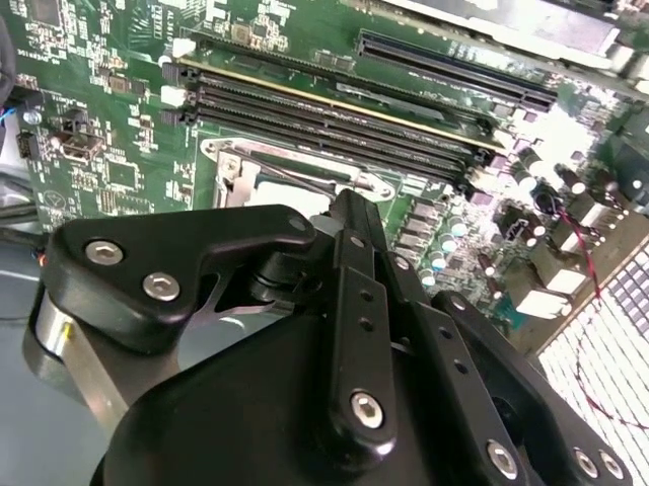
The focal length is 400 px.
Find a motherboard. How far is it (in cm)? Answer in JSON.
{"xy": [467, 115], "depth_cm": 18.5}
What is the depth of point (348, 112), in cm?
18.7
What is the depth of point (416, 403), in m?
0.081
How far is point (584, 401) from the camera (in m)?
0.201
